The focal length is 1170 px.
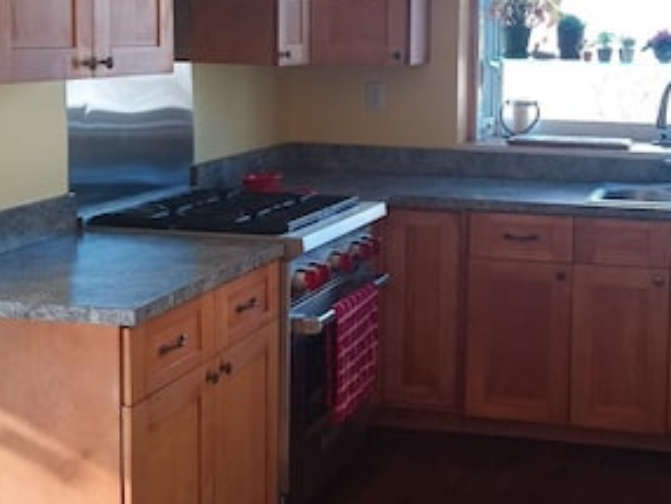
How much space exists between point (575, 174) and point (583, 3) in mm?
740

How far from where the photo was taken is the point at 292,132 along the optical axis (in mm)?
4999

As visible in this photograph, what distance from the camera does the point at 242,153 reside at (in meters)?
4.58

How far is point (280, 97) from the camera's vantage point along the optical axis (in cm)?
494

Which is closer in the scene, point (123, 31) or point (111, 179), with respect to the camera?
point (123, 31)

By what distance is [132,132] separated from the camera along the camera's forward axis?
12.3 feet

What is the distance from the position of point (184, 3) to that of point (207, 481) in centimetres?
172

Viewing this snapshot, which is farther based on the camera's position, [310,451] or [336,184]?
[336,184]

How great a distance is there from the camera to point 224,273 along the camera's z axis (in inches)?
114

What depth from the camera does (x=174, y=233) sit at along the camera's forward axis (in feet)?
11.1

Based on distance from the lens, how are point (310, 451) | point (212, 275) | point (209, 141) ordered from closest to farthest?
point (212, 275), point (310, 451), point (209, 141)

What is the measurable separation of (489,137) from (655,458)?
1559mm

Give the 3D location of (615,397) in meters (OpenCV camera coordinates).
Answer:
(0.98, 0.51, 4.06)

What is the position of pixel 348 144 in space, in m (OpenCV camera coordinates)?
(0.06, -0.46, 4.94)

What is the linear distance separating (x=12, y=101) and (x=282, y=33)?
1129mm

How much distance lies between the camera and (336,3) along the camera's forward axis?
4421 mm

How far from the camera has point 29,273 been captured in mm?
2861

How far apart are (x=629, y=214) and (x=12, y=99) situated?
2019mm

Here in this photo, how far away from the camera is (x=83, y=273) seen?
113 inches

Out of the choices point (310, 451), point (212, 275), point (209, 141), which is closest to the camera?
point (212, 275)

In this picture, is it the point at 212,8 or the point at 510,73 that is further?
the point at 510,73

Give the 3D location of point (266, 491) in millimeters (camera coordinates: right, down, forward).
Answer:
(-182, 651, 3298)

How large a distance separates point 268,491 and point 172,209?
0.92m
